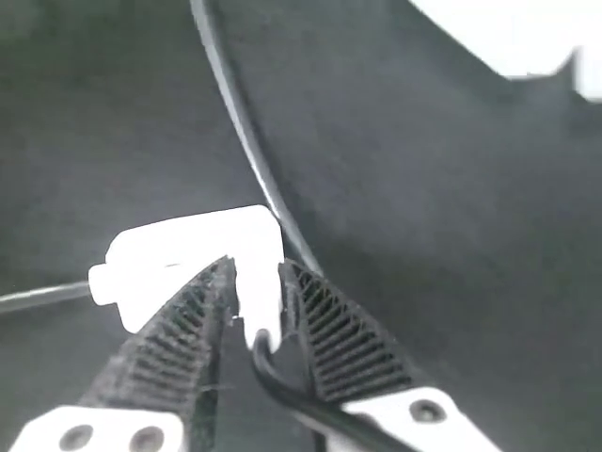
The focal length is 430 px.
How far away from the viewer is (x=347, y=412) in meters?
0.078

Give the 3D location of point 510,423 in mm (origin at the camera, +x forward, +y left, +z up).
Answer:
(179, -90, -85)

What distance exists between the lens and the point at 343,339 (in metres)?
0.097

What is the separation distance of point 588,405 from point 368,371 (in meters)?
0.144

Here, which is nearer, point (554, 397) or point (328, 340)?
point (328, 340)

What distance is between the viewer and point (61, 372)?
170 mm

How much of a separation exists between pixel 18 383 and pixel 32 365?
0.47 inches

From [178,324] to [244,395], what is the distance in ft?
0.249

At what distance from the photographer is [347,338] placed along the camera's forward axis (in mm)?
98

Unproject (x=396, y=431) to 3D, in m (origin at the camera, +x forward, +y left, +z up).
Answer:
(0.074, -0.017, -0.036)

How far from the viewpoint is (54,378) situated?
0.560ft

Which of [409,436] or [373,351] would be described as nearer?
[409,436]

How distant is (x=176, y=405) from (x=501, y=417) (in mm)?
153

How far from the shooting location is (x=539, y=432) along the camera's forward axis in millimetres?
180

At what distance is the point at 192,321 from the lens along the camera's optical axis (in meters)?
0.102

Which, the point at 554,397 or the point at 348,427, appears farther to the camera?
the point at 554,397

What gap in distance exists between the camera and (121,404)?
8.1 centimetres
